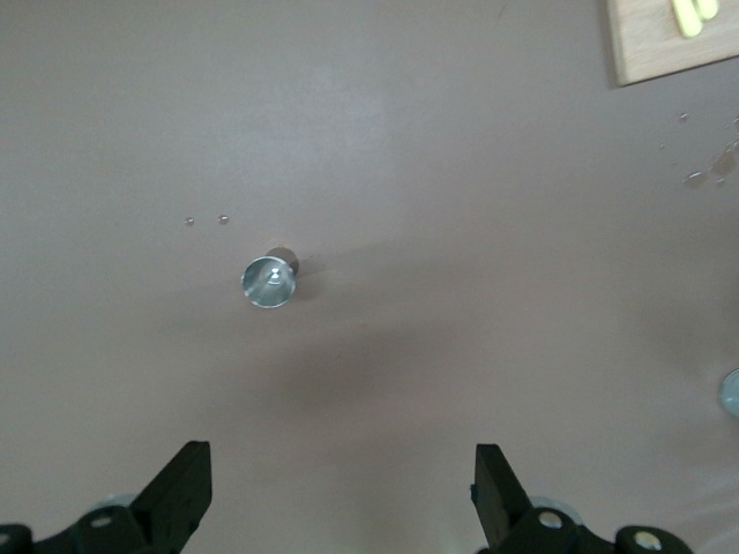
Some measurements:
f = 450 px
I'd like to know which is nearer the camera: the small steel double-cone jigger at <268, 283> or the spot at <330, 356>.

the small steel double-cone jigger at <268, 283>

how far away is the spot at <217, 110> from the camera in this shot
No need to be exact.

0.48 m

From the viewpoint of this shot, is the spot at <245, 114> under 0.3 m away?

no

